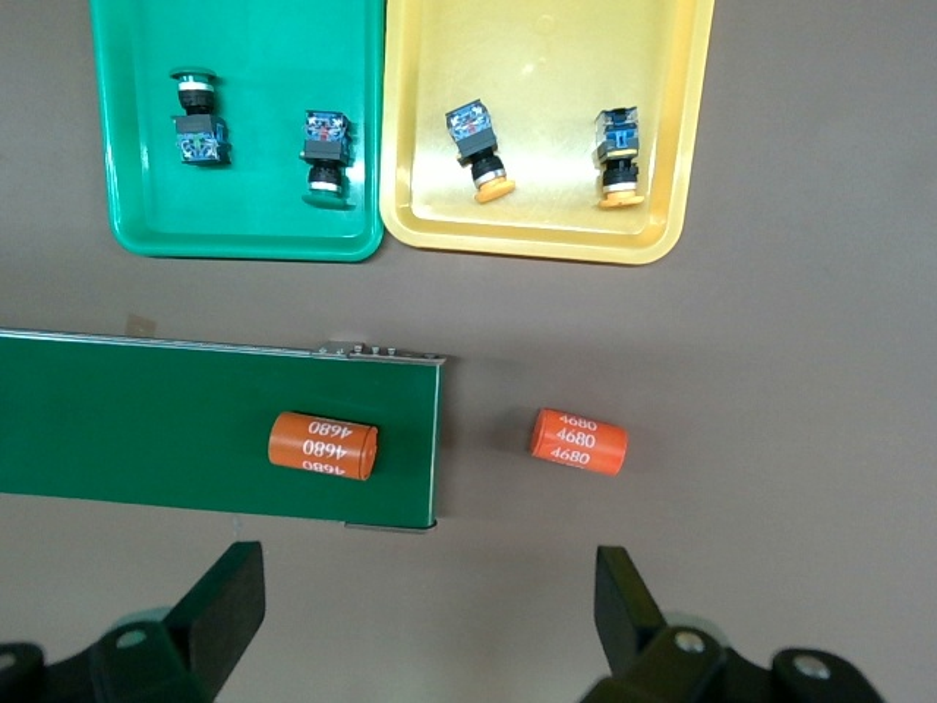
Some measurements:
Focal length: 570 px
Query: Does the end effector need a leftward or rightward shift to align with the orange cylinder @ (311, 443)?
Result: Left
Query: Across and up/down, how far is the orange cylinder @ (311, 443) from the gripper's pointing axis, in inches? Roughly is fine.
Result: Left by 5 inches, down by 2 inches
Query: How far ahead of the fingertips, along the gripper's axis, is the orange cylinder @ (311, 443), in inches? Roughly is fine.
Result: 12 inches
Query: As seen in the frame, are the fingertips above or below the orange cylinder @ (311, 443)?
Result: Below
